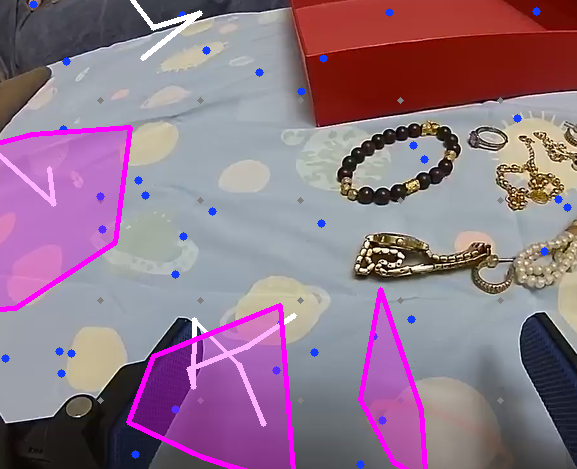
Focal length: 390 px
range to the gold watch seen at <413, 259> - 16.0 centimetres
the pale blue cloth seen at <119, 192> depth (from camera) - 23.2 centimetres
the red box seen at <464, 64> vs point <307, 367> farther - The red box seen at <464, 64>
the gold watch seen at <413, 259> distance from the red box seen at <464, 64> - 12.8 centimetres
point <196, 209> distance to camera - 20.9 centimetres
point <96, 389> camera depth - 15.1 centimetres
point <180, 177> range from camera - 22.9 centimetres
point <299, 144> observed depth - 22.8 centimetres
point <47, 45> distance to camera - 84.1 centimetres
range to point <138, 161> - 24.8 centimetres
